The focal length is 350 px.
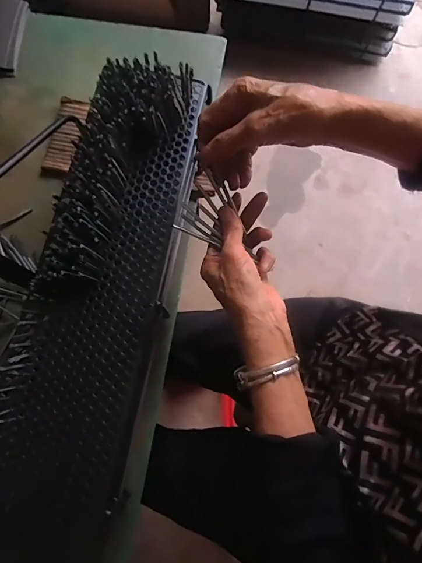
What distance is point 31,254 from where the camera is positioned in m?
0.496

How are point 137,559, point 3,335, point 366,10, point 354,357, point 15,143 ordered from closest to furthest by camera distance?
point 354,357 < point 3,335 < point 15,143 < point 137,559 < point 366,10

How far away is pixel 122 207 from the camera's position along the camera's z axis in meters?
0.417

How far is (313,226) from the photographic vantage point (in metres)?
1.162

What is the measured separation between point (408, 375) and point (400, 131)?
0.221m

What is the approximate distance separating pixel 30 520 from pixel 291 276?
0.885 m

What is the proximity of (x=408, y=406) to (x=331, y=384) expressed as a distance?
125 mm

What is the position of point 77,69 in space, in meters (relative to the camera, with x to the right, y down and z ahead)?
(-0.216, -0.343, 0.568)

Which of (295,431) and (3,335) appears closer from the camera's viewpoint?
(295,431)

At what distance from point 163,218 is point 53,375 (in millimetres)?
211

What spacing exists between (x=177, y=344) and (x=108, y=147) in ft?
0.938

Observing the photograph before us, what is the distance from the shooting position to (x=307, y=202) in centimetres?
116.5

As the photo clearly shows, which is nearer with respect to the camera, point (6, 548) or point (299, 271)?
point (6, 548)

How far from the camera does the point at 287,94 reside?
0.309 metres

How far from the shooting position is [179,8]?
4.252 ft

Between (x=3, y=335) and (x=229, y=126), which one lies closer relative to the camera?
(x=229, y=126)

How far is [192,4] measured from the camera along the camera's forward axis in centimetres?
128.9

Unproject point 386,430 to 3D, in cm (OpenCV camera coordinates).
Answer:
(14.7, 12.6, 29.5)

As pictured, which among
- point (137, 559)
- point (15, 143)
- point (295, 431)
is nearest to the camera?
point (295, 431)

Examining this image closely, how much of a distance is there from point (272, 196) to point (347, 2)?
636 mm

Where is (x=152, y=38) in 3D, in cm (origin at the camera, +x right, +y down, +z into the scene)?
(-9.6, -39.8, 57.6)

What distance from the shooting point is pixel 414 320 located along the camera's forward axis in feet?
1.370

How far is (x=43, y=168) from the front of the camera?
20.54 inches
